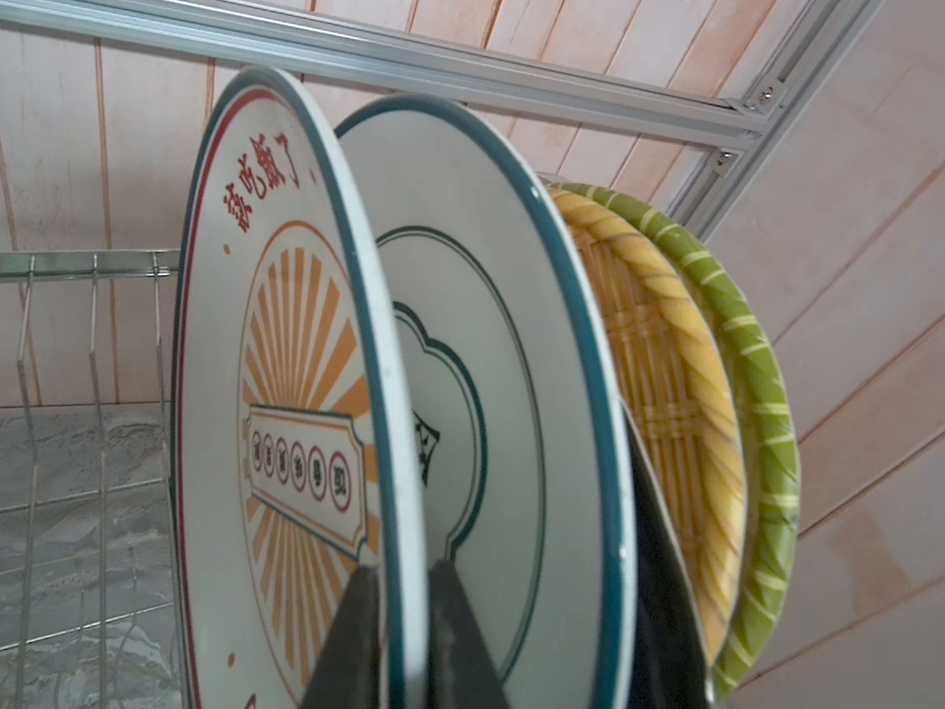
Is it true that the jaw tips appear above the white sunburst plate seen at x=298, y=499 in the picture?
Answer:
no
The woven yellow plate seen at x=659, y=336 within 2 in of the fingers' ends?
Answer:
no
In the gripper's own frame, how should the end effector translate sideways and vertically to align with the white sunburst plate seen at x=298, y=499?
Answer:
left by 31 mm / down by 30 mm
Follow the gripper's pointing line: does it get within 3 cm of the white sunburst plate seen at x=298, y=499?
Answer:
no
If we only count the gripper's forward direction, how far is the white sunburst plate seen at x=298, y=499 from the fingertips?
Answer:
48 mm
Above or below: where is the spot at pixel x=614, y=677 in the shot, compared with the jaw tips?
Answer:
below
